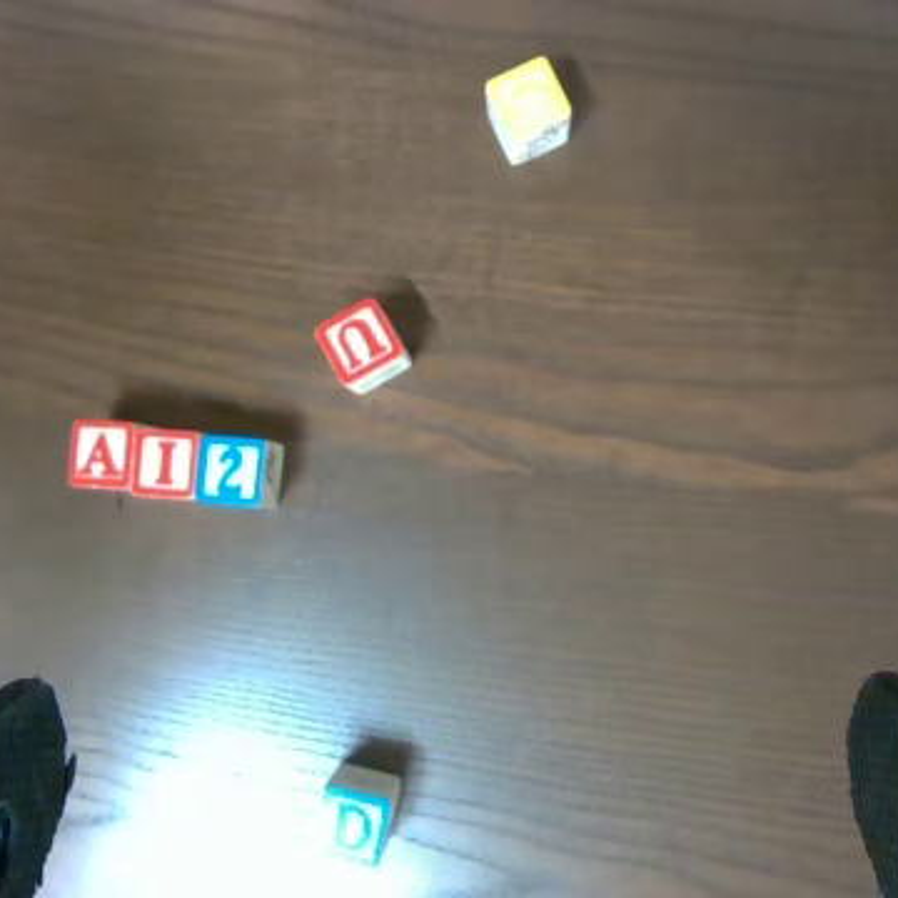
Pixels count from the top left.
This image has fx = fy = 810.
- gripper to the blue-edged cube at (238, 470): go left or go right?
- left
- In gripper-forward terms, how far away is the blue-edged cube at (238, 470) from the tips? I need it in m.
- roughly 0.246 m
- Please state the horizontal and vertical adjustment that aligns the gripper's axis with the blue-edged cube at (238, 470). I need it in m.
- 0.092 m to the left / 0.086 m down
